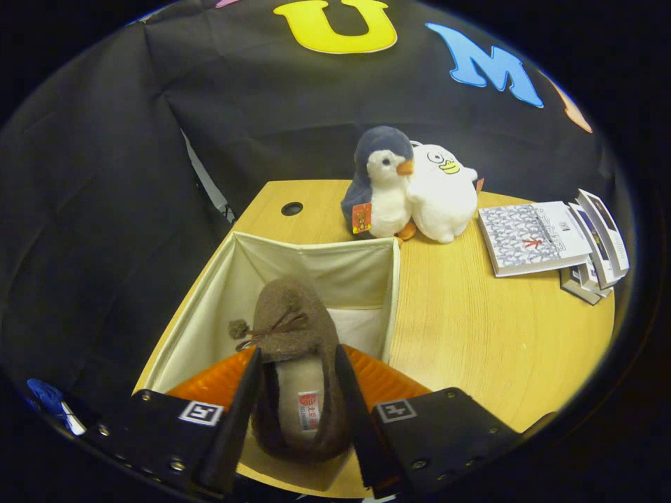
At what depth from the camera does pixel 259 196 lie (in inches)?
26.84

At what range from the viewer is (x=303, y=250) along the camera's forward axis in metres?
0.23

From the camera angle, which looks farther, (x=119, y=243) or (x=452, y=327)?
(x=119, y=243)

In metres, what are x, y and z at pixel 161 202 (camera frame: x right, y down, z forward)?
(-0.578, -0.200, 0.601)

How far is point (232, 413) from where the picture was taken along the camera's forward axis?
0.06 m

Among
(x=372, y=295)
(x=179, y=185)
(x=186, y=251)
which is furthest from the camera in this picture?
(x=186, y=251)

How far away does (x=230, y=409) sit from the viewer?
0.197 feet

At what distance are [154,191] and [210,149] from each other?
28.6 centimetres

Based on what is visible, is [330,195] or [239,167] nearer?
[330,195]

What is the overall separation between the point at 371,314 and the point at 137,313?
777 mm

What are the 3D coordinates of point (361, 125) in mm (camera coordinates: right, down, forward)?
(91, -425, 583)

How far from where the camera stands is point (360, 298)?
29.6cm

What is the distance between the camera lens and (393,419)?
55 millimetres

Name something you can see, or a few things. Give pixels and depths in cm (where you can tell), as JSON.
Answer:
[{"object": "wooden table", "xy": [474, 328], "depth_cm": 29.7}, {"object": "white duck", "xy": [442, 195], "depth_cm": 35.7}, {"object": "brown felt shoe", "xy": [289, 328]}, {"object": "grey penguin", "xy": [379, 185], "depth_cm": 35.7}, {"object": "open cream fabric storage box", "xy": [208, 307], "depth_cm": 23.0}]

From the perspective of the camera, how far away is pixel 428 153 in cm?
36.2

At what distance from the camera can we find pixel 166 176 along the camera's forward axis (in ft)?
1.95

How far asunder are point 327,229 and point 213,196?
30.04 inches

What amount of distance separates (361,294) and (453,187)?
0.27 m
